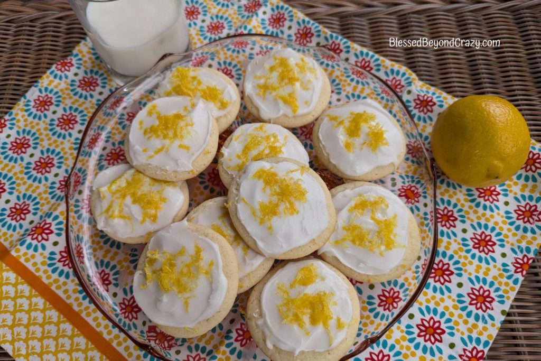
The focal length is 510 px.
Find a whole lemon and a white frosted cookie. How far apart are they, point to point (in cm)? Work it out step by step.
Whole lemon: pixel (479, 140), depth ≈ 34.0 cm
White frosted cookie: pixel (186, 279), depth ≈ 30.4 cm
Difference across the image ≈ 21.0 cm
Depth difference = 34.0 − 30.4 = 3.6 cm
Straight-line distance = √(difference across the image² + depth difference²) = √(21.0² + 3.6²) = 21.3 cm
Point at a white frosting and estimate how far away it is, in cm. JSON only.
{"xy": [171, 299], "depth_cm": 30.4}
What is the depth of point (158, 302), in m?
0.307
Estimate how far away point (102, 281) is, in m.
0.343
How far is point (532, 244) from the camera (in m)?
0.359
